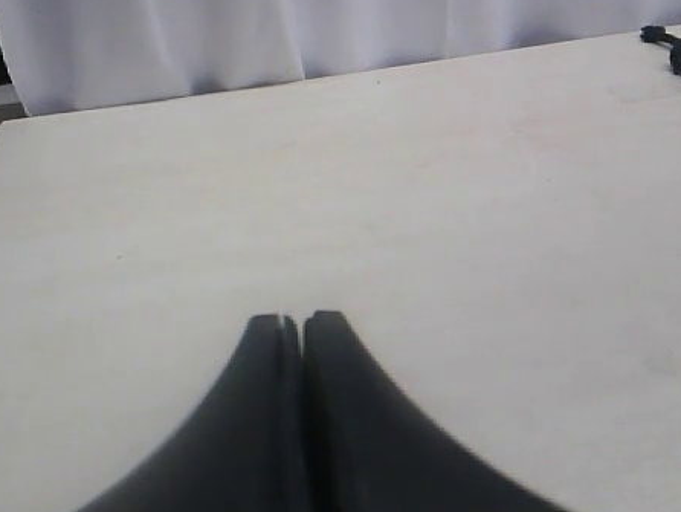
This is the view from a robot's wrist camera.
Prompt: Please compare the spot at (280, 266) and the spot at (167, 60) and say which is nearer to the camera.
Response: The spot at (280, 266)

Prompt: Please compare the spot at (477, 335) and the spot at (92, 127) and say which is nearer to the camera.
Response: The spot at (477, 335)

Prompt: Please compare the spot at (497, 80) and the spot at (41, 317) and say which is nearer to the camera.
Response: The spot at (41, 317)

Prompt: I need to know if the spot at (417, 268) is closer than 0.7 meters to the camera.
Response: Yes

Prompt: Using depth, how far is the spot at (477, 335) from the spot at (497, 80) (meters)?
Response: About 0.320 meters

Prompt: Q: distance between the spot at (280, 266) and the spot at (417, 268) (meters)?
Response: About 0.082 meters

